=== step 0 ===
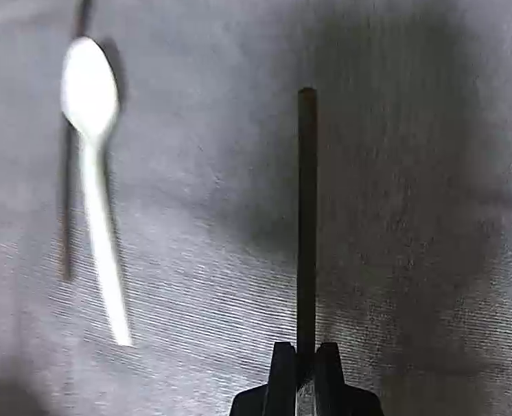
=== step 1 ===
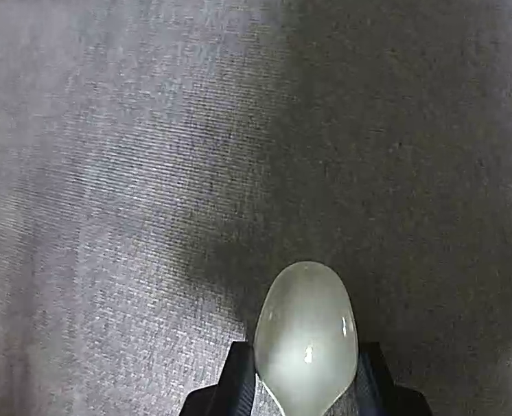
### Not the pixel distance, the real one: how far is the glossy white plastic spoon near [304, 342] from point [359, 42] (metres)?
0.083 meters.

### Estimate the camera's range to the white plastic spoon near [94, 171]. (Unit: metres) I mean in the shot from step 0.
0.190 meters.

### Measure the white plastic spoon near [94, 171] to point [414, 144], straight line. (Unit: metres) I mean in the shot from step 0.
0.144 meters.

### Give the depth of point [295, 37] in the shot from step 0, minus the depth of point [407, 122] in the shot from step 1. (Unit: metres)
0.071 meters.

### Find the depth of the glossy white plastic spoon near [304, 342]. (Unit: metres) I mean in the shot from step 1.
0.102 meters.

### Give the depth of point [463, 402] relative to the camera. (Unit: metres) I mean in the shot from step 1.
0.097 meters.

